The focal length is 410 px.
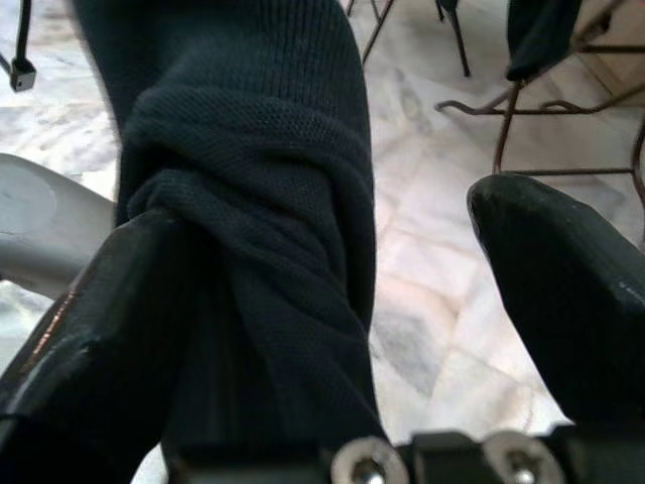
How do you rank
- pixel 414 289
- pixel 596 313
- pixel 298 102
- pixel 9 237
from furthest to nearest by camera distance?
pixel 414 289, pixel 9 237, pixel 298 102, pixel 596 313

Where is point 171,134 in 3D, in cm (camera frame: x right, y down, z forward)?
(-2.8, -2.0, 7.6)

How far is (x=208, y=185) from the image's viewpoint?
76 mm

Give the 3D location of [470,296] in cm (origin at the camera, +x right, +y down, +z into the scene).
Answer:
(35.1, 13.7, 95.7)

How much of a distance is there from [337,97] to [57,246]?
0.801 feet

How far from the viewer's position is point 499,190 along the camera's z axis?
85 mm

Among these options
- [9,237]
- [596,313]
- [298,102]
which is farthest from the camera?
[9,237]

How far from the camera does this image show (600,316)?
0.06m

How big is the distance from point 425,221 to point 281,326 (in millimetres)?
1029

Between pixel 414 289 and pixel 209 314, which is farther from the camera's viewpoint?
pixel 414 289

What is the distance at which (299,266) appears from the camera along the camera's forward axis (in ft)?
0.26

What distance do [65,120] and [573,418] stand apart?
1395 millimetres

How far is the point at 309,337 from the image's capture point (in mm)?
76

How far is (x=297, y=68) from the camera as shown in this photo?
0.269 feet

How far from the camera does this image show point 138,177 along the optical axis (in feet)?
0.27

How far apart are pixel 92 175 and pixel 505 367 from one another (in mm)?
1117

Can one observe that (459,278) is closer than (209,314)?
No

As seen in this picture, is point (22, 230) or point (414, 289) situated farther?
point (414, 289)

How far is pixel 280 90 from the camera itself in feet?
0.27

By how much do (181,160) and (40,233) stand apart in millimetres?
236

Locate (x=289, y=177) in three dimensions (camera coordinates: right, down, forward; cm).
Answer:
(-0.6, -1.2, 7.9)

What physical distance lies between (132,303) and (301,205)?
3.5cm

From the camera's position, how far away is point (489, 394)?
33.31 inches
